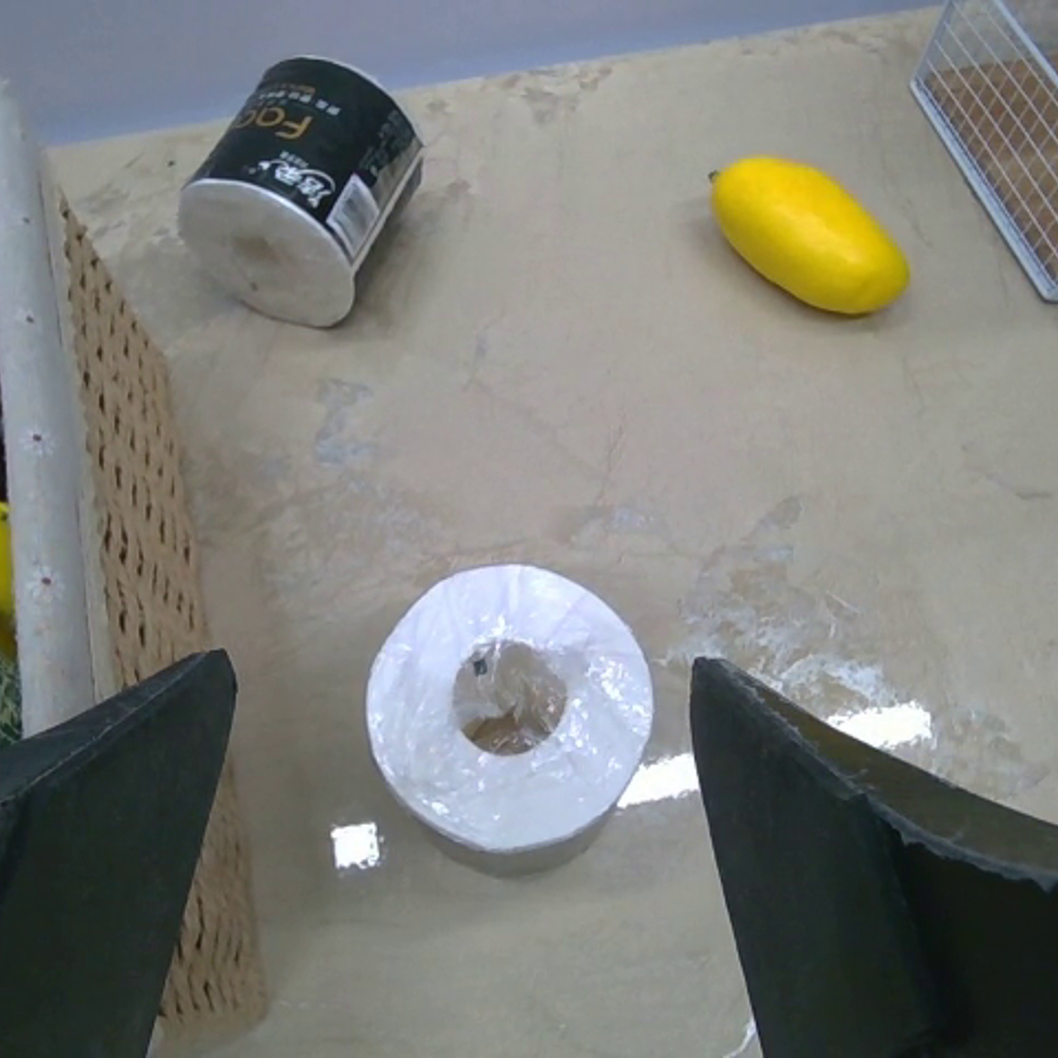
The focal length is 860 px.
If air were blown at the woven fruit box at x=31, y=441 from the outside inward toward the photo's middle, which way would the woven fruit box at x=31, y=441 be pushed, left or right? right
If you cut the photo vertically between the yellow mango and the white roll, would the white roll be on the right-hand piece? no
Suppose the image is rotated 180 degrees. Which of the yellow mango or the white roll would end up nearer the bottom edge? the yellow mango
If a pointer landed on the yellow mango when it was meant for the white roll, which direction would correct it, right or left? left
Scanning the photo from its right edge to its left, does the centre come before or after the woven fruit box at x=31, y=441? before
